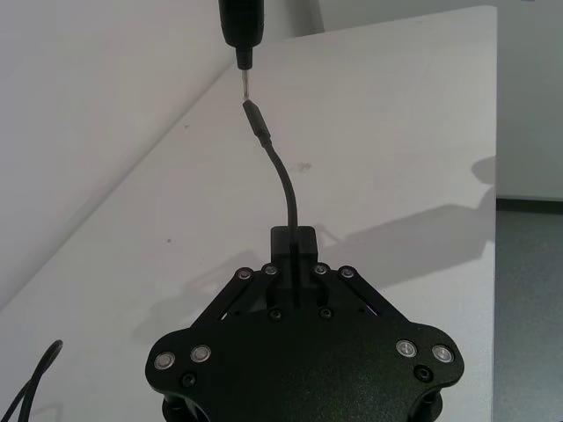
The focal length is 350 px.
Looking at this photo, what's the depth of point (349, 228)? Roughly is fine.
approximately 356 mm
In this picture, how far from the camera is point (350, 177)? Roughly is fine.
approximately 411 mm
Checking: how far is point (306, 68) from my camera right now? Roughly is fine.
approximately 675 mm
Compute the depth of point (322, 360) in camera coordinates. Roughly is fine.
approximately 105 mm
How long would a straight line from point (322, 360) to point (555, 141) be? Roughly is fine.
approximately 1237 mm
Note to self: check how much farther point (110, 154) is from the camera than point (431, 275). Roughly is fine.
approximately 274 mm
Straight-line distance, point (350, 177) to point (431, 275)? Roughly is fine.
approximately 159 mm
